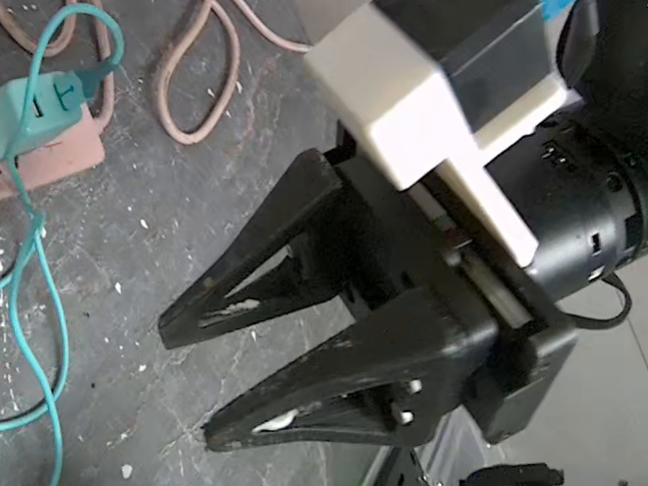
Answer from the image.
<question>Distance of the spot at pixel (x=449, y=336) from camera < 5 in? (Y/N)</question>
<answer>N</answer>
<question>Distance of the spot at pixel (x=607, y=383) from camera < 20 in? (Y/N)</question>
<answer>N</answer>
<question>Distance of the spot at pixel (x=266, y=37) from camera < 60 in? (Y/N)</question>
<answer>Y</answer>
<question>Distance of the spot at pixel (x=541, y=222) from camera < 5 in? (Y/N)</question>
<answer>N</answer>
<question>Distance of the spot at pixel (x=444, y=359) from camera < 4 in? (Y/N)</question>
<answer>N</answer>
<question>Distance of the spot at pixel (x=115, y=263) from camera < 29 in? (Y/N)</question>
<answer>Y</answer>
